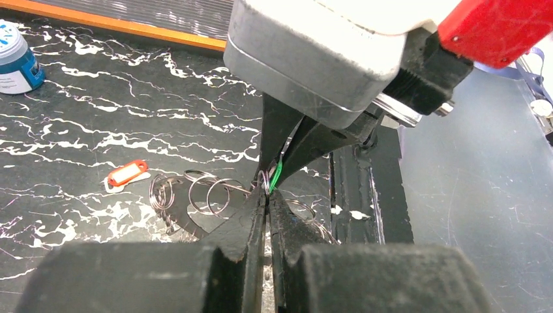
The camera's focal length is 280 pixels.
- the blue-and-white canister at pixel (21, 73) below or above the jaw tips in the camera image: above
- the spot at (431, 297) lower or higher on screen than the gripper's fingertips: lower
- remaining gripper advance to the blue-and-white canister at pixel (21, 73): 9.4 inches
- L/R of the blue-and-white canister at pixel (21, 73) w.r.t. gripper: left
